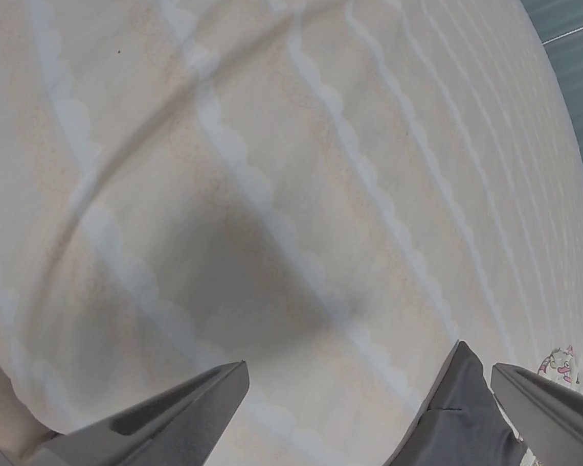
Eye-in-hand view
Distance from camera to point (434, 185) minus distance to point (377, 381): what is it?
1.5 in.
Distance from camera to point (377, 188) minus distance to point (245, 214): what is it?
1.4 in.
Distance from camera to point (525, 59) minus distance to point (321, 82): what is it?
9.4 in.
Estimate depth: point (312, 254).
6.2 in.
Give an estimate of the distance between point (377, 188) and point (377, 381).
5.6 in.
